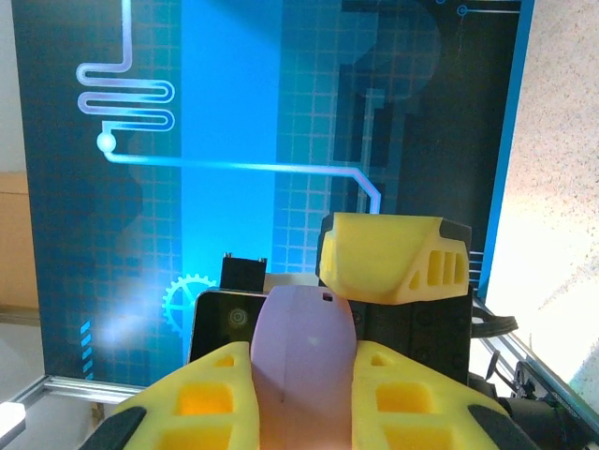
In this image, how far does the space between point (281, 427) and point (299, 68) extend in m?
0.691

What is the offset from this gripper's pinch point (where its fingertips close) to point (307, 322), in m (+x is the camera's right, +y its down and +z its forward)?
(0.000, -0.012, -0.004)

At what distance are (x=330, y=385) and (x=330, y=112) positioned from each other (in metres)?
0.661

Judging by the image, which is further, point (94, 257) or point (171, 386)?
point (94, 257)

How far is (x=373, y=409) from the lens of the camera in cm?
6.3

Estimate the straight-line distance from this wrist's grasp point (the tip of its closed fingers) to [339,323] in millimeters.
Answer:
14

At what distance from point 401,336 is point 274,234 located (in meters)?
0.589

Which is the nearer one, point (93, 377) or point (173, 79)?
point (173, 79)

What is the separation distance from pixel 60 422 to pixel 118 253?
63.5cm

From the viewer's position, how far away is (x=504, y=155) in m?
0.644

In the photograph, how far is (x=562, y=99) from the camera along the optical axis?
0.471 metres

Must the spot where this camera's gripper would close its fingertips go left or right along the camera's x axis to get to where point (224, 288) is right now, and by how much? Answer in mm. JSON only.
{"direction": "left", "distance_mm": 40}

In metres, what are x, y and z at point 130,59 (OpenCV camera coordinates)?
(-0.330, -0.327, 0.703)

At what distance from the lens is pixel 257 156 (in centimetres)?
71.6

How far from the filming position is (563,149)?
46.0 centimetres

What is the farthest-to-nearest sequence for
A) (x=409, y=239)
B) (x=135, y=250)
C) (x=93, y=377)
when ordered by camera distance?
1. (x=93, y=377)
2. (x=135, y=250)
3. (x=409, y=239)

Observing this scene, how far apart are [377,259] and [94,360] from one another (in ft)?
3.097

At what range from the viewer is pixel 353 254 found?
0.105 metres

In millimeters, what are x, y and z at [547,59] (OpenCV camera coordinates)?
(349, -239, 512)

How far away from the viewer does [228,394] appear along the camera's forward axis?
0.068m

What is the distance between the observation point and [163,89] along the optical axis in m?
0.708

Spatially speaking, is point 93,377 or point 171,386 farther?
point 93,377

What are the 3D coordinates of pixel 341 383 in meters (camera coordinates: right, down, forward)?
(0.009, 0.034, 0.080)

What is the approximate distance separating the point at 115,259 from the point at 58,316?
20.9 cm

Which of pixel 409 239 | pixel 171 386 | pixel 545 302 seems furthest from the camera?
pixel 545 302

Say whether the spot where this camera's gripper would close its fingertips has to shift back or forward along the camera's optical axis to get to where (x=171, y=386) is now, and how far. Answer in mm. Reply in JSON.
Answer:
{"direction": "back", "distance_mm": 23}

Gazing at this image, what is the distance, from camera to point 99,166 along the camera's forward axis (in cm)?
74.8
